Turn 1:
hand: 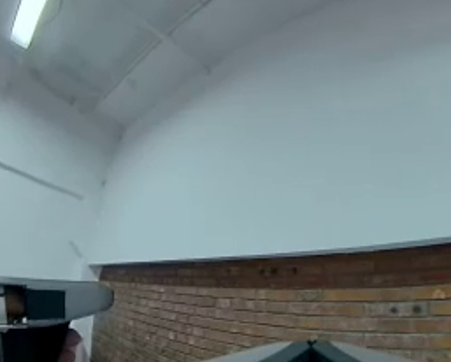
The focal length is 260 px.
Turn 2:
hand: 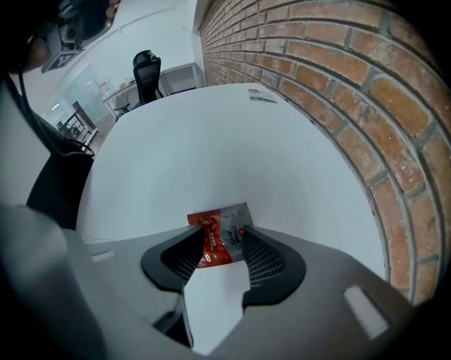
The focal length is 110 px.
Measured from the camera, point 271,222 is 0.3 ft away.
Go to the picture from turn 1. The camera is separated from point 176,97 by 8.4 ft.
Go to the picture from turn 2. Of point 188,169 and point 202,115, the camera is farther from point 202,115.
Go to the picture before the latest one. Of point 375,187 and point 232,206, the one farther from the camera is point 232,206.
